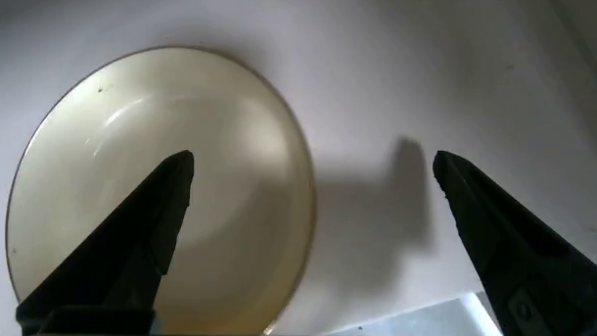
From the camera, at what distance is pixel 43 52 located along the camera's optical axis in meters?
0.227

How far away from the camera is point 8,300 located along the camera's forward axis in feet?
0.615

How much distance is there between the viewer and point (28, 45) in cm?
23.1

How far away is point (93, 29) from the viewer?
22.3 centimetres

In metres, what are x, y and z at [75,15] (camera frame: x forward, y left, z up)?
(0.229, 0.164, 0.112)

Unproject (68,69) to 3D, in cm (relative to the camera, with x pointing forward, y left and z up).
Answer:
(21.9, 16.2, 6.9)

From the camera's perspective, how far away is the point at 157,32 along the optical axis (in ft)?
0.683

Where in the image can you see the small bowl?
[210, 187]

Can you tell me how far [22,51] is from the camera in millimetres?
231

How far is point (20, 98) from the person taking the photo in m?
0.221

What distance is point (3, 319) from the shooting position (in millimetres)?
185
